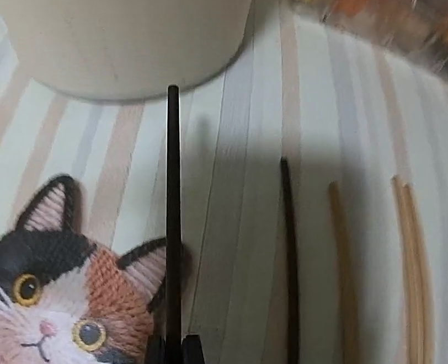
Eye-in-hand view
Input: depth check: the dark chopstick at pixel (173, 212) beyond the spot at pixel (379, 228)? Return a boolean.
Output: false
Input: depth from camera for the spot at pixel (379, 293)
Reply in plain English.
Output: I'd estimate 17.4 cm.
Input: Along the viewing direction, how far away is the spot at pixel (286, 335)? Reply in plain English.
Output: The spot at pixel (286, 335) sits about 15.5 cm away.
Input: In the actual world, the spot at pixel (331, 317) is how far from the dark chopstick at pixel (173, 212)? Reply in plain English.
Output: Around 10.1 cm.
